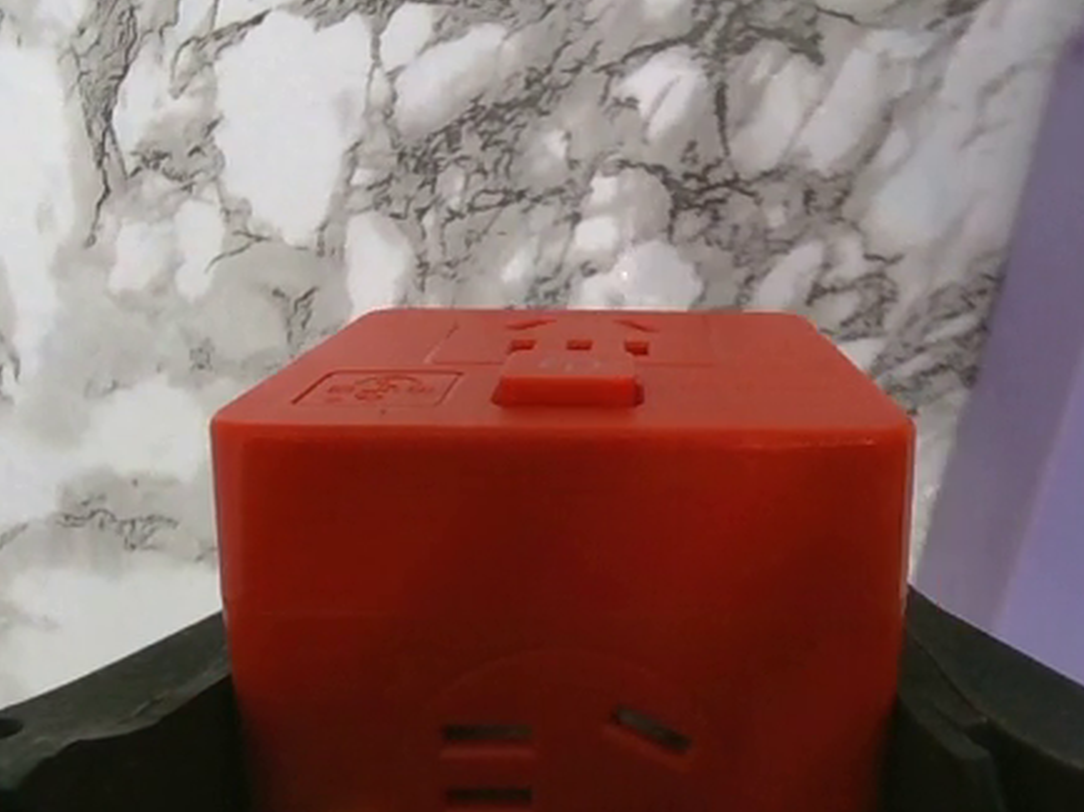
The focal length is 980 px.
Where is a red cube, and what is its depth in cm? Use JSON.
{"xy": [563, 570], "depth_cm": 8.1}
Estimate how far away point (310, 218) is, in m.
0.25
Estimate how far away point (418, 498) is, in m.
0.08
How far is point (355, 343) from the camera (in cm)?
10.8
